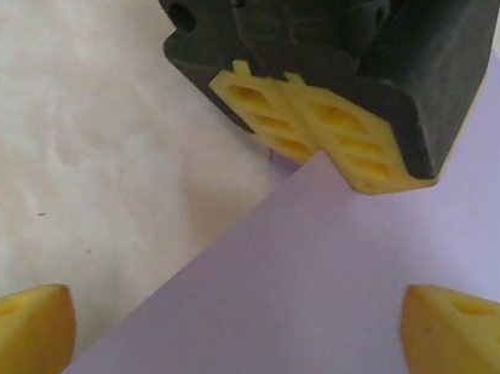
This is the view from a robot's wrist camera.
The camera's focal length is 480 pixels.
Input: Please estimate how far the paper @ (277, 323) lies ahead of the gripper tips along its pointing axis. No need to be exact. Say it as you would aloud.
Output: Twenty-one millimetres
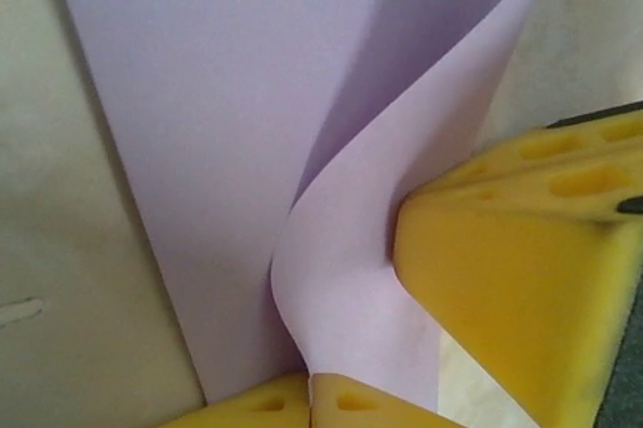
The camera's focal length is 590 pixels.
Input: Please estimate how far the paper @ (257, 11) lies ahead of the gripper tips along its pointing axis. No need to be exact. Say it as you would aloud.
Output: Five millimetres
